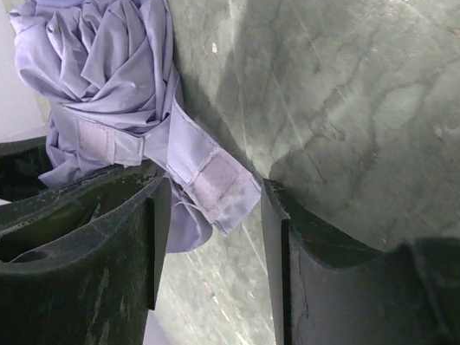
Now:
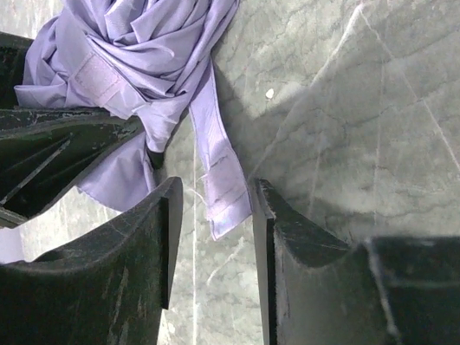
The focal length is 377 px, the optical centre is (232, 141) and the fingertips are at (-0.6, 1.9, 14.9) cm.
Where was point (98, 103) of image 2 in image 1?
[109, 161]
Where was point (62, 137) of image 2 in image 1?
[93, 203]
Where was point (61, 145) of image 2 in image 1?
[94, 210]
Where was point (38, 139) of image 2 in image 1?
[72, 213]
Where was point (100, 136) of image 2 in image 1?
[127, 190]
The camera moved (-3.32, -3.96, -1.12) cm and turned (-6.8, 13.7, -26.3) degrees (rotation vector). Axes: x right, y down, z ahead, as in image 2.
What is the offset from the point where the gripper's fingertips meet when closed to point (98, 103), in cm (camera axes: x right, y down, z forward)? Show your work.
Match in image 1: (109, 161)
Lens distortion: small
With the camera's turn undone = (109, 161) rotated by (6.8, -13.7, 26.3) degrees = (15, 31)
Parallax in x = 15 − 98 = -83 px
Pixels from centre = 15 − 232 = -217 px
Depth = (focal length × move right − pixels from centre × move ahead) ÷ parallax = (377 × (-3.32) − (-217) × (-1.12)) ÷ (-83) = (-1251.64 − 243.04) ÷ (-83) = -1494.68 ÷ (-83) = 18.0 cm
Right of the camera = (x − centre x) × depth ÷ focal length = (98 − 232) × 18.0 ÷ 377 = -6.4 cm
Down from the camera = (y − centre y) × depth ÷ focal length = (103 − 141) × 18.0 ÷ 377 = -1.8 cm
From the fingertips = (right, down, depth) − fingertips = (-6.4, -1.8, 18.0) − (-0.6, 1.9, 14.9) = (-5.8, -3.7, 3.1) cm
Between the fingers? no
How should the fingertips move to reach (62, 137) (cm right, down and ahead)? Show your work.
Match in image 1: (93, 203)
Lens distortion: small
With the camera's turn undone = (93, 203) rotated by (6.8, -13.7, 26.3) degrees = (-23, 65)
Parallax in x = -23 − 62 = -85 px
Pixels from centre = -23 − 232 = -255 px
Depth = (focal length × move right − pixels from centre × move ahead) ÷ parallax = (377 × (-3.32) − (-255) × (-1.12)) ÷ (-85) = (-1251.64 − 285.6) ÷ (-85) = -1537.24 ÷ (-85) = 18.1 cm
Right of the camera = (x − centre x) × depth ÷ focal length = (62 − 232) × 18.1 ÷ 377 = -8.2 cm
Down from the camera = (y − centre y) × depth ÷ focal length = (137 − 141) × 18.1 ÷ 377 = -0.2 cm
From the fingertips = (right, down, depth) − fingertips = (-8.2, -0.2, 18.1) − (-0.6, 1.9, 14.9) = (-7.6, -2.1, 3.2) cm
Between the fingers? no
